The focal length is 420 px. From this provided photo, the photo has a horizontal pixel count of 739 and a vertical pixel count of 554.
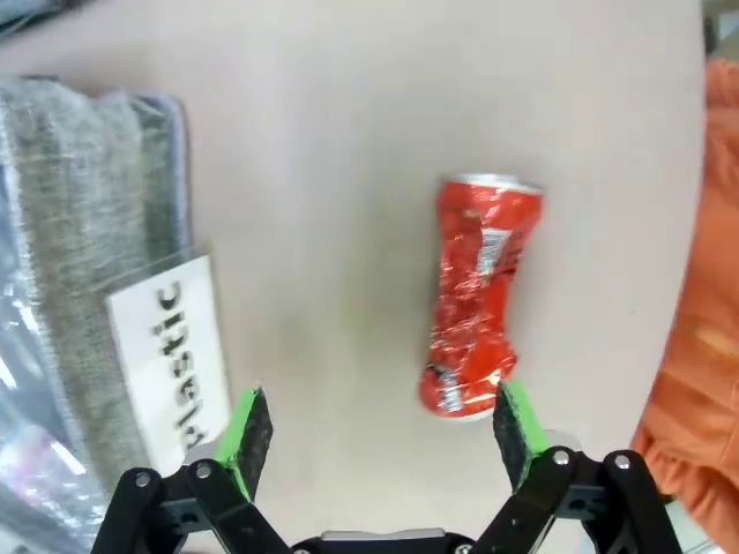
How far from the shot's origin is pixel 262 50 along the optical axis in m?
0.189

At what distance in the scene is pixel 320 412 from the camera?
0.836 feet

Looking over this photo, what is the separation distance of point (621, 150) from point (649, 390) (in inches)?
7.25

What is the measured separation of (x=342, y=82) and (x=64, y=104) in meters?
0.133

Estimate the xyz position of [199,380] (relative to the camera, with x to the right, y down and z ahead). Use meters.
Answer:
(-0.094, 0.052, 0.213)

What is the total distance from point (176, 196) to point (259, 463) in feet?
0.476

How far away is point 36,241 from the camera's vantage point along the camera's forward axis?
0.342 feet

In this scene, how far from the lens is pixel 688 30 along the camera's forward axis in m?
0.185

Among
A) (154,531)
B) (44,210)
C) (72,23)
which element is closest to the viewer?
(154,531)

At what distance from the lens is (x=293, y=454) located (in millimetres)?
264

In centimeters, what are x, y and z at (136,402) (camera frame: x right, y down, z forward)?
(-10.4, 5.3, 16.3)

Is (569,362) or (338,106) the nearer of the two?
(338,106)

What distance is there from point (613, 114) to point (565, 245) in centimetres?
8.6

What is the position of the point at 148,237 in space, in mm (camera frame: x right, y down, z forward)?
(-101, -22, 173)

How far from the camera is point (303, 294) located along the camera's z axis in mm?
231

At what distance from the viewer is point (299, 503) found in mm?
279

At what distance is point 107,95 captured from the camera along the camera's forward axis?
187mm

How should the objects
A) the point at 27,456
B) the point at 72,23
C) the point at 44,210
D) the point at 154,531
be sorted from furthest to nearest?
the point at 27,456 → the point at 72,23 → the point at 44,210 → the point at 154,531

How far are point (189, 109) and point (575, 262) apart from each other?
23.7 cm

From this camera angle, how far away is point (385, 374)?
0.249 meters

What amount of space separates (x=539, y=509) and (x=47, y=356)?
152mm

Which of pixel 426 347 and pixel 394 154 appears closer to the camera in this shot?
pixel 394 154

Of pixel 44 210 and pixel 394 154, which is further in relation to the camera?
pixel 394 154
